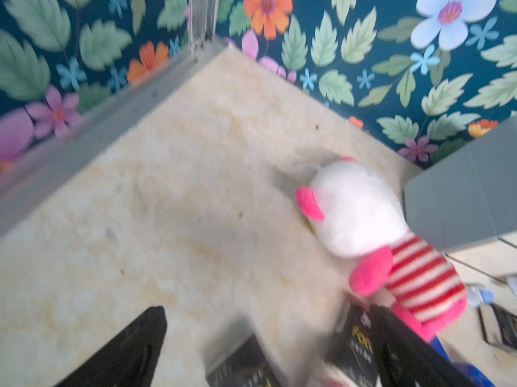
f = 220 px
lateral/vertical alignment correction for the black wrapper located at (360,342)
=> 8.7 cm right and 12.7 cm down to line up with the black wrapper located at (360,342).
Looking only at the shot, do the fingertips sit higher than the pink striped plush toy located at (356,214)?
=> No.
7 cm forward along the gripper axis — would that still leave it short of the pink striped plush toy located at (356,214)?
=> Yes
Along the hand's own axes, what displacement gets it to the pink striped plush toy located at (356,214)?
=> The TCP reaches the pink striped plush toy located at (356,214) after a tool-frame translation of 8.3 cm right, 2.5 cm down and 11.9 cm forward.
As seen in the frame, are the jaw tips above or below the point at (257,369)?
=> The jaw tips appear above the point at (257,369) in the frame.
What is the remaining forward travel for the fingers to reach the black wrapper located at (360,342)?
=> Around 6.5 cm to go.
